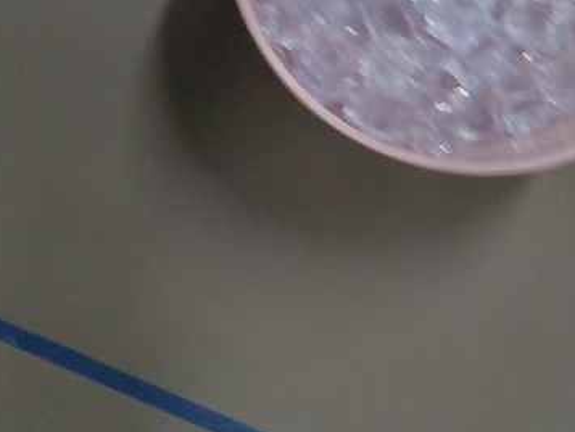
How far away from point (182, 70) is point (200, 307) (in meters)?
0.118

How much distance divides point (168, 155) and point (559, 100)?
180mm

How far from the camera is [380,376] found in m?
0.379

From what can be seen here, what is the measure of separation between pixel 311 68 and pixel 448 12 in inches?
2.69

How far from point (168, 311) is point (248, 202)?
0.221 feet

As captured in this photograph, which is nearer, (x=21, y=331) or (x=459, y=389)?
(x=21, y=331)

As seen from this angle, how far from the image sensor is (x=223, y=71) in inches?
14.60

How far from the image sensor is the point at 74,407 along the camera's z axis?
35.7 cm

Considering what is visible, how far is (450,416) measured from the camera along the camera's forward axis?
38.3cm

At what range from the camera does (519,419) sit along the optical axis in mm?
388

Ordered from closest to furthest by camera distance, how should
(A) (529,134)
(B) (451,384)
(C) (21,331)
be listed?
(A) (529,134) < (C) (21,331) < (B) (451,384)

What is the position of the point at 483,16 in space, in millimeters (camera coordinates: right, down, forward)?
(88, -90, 344)

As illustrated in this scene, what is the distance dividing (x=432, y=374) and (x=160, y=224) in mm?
155

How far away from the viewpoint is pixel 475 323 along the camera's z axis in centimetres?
38.6

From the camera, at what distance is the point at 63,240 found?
35.8cm

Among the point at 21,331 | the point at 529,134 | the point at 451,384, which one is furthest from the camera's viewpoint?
the point at 451,384

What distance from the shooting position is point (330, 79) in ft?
1.093

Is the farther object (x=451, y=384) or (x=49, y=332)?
(x=451, y=384)

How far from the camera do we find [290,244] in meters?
0.374

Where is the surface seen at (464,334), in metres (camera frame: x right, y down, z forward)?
(0.089, 0.059, 0.385)

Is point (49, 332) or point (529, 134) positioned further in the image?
point (49, 332)

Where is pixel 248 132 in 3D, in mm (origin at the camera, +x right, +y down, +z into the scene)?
(-19, -42, 372)

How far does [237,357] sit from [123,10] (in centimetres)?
18.2
